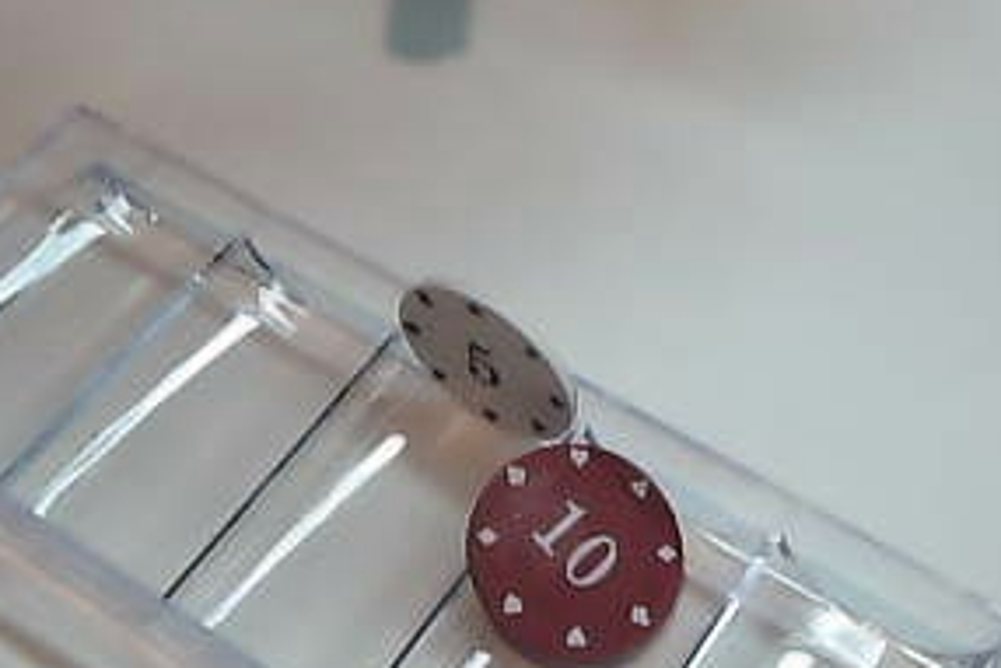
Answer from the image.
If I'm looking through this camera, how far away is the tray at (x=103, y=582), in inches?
~11.3 in
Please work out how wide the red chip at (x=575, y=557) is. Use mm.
~39 mm
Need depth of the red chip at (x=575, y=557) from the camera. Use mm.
~274 mm
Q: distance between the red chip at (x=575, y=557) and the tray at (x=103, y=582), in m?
~0.087 m
